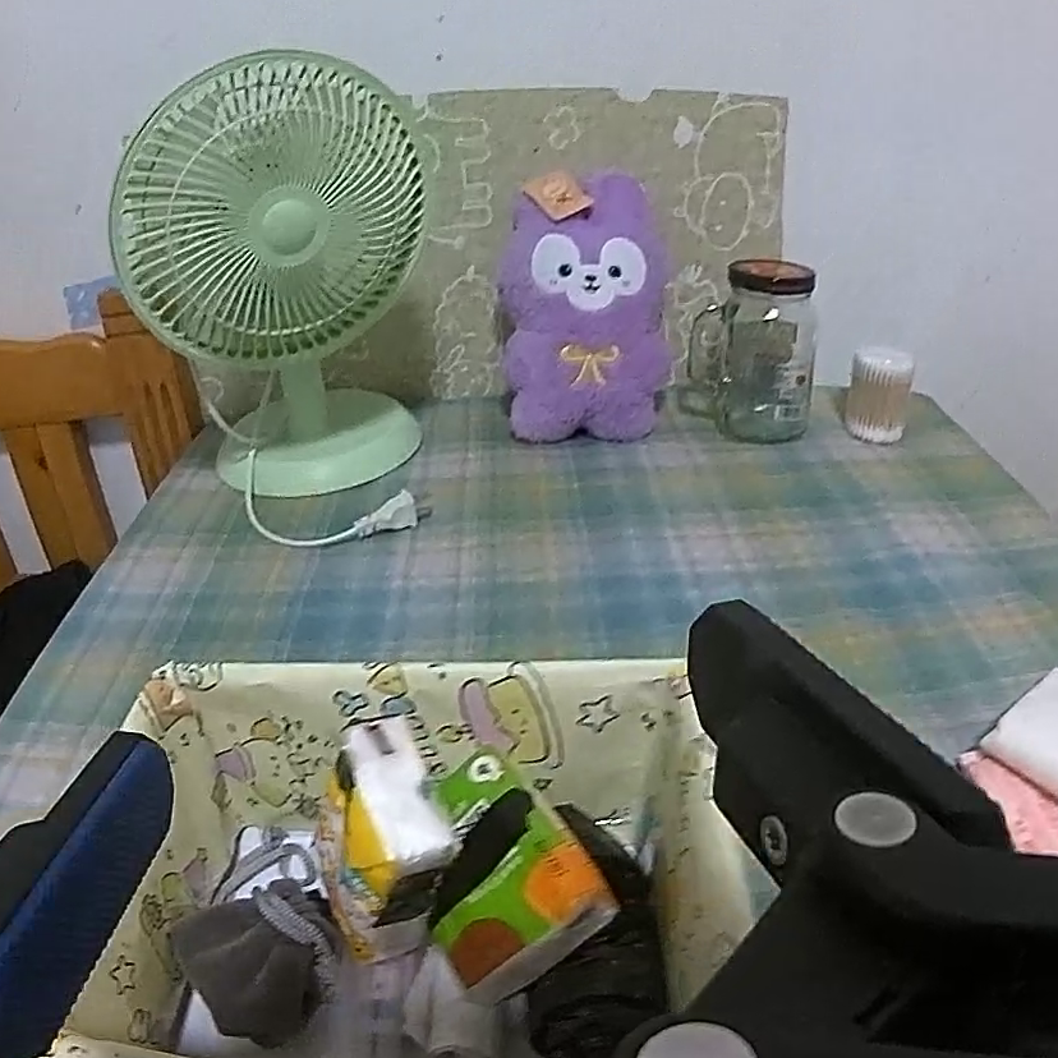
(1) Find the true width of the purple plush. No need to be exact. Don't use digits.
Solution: thirteen centimetres
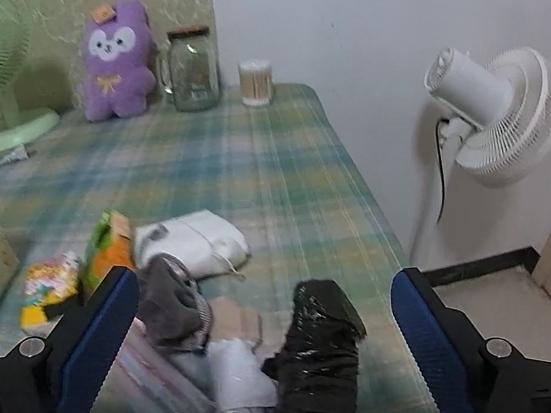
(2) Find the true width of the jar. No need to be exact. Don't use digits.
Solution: eight centimetres
